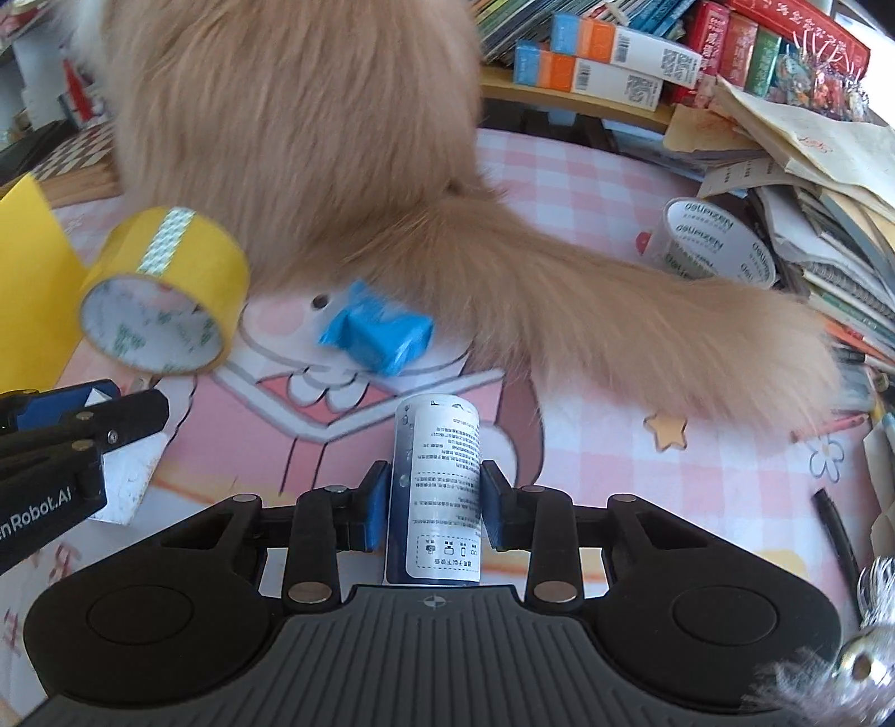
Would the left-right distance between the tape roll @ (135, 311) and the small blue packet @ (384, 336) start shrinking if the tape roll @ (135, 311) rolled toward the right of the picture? yes
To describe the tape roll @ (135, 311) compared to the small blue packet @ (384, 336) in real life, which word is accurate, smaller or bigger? bigger
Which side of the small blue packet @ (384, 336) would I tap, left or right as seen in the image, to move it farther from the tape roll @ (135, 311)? left
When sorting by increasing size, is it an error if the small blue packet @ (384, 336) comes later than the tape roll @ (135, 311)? yes
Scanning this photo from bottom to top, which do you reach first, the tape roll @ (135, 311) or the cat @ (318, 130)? the tape roll
